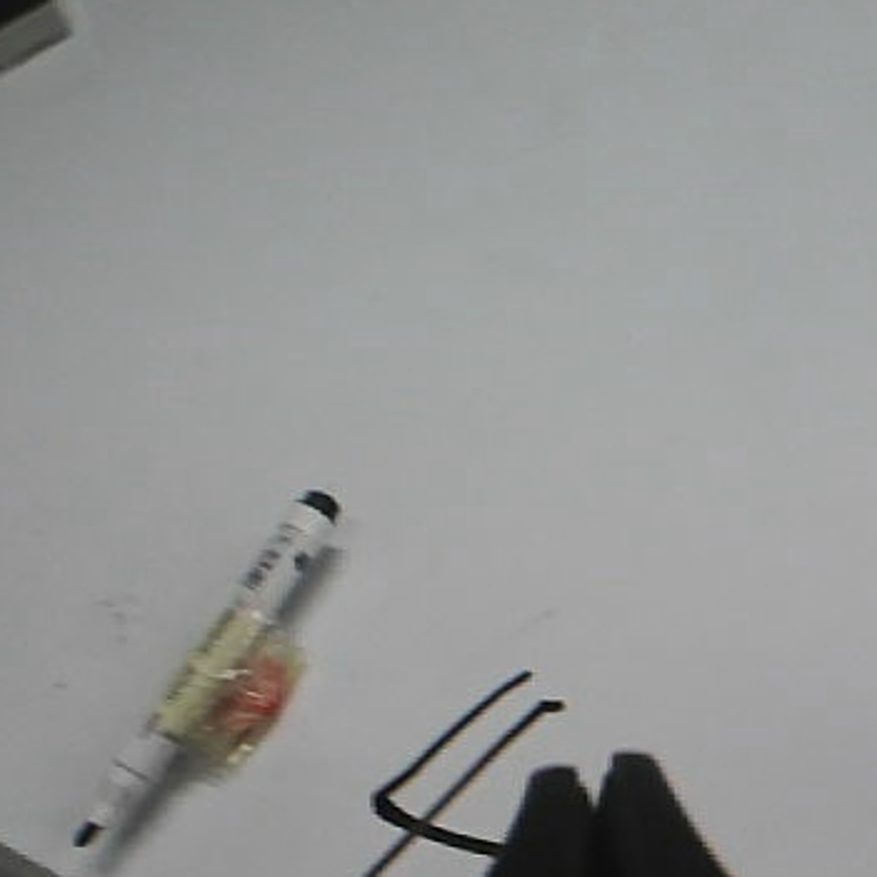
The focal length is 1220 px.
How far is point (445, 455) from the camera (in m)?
0.440
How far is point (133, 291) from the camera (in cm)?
55.6
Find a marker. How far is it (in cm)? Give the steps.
Position in the image: (278, 570)
Endpoints: (93, 840), (331, 497)
Size in the image = √((331 - 93)² + (840 - 497)²) = 417 px
Real size ≈ 13.0 cm
Depth = focal length · real size / size in the image = 1220 · 13.0 / 417 = 38.0 cm
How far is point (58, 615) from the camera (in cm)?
45.1
